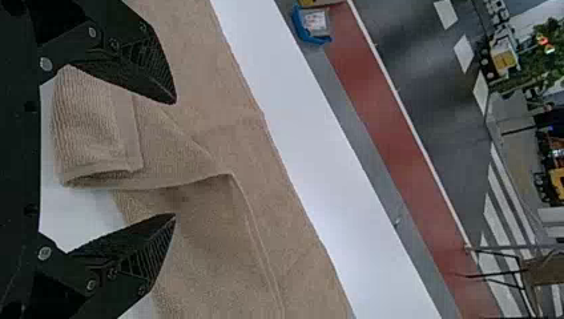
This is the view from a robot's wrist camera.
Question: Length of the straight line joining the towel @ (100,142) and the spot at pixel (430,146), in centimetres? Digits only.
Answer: 340.4

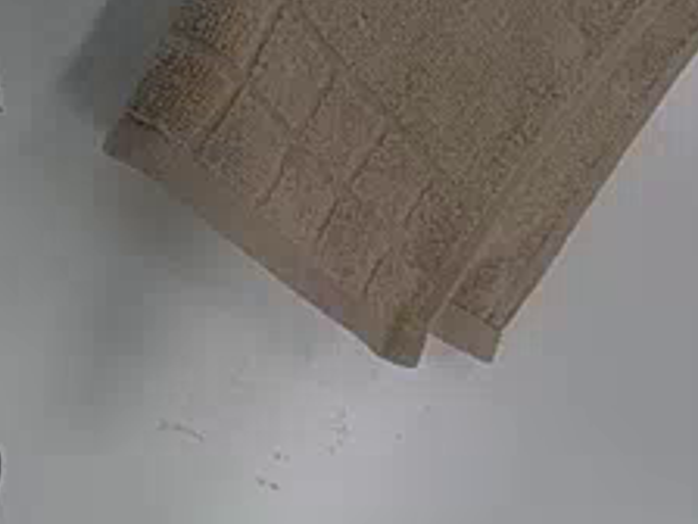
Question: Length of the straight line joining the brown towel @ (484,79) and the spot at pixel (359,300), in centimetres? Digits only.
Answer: 9.3

